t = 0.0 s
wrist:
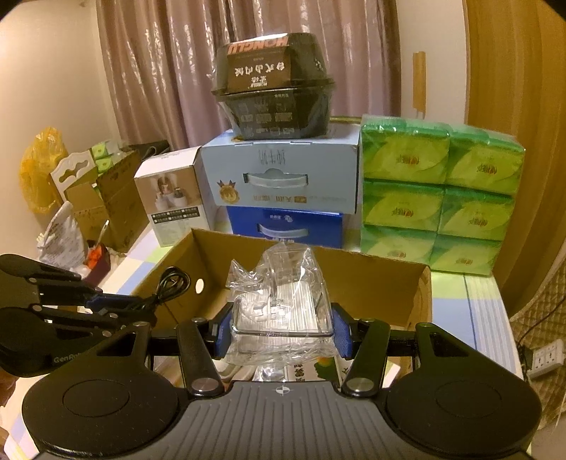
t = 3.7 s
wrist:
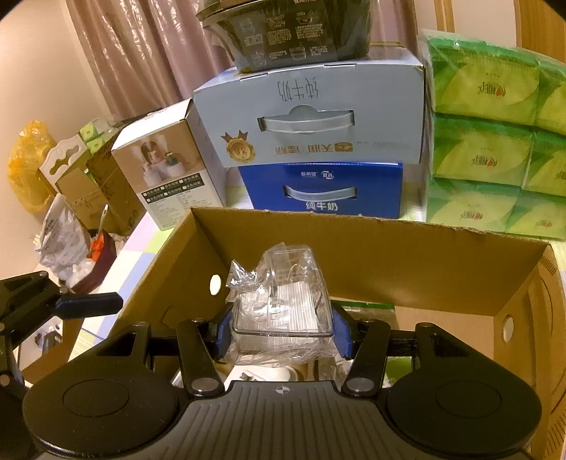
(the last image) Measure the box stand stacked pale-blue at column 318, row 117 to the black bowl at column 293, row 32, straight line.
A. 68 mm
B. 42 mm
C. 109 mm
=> C. 109 mm
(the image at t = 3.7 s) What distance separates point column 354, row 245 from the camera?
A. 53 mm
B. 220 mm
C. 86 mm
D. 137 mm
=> B. 220 mm
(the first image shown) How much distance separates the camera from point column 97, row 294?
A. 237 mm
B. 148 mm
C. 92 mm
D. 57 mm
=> B. 148 mm
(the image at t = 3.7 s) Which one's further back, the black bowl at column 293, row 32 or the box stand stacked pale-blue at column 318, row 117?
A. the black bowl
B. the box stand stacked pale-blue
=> B. the box stand stacked pale-blue
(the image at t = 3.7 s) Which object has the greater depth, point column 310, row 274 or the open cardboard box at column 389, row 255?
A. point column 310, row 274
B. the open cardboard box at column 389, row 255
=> B. the open cardboard box at column 389, row 255
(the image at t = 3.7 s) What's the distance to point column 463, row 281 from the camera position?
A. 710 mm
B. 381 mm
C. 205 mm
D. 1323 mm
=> C. 205 mm
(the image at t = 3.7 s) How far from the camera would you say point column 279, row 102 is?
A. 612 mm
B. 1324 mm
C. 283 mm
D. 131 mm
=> C. 283 mm
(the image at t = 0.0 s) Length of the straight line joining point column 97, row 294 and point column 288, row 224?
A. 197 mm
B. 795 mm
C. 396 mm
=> C. 396 mm
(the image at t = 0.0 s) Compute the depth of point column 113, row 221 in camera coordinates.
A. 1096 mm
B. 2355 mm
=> A. 1096 mm
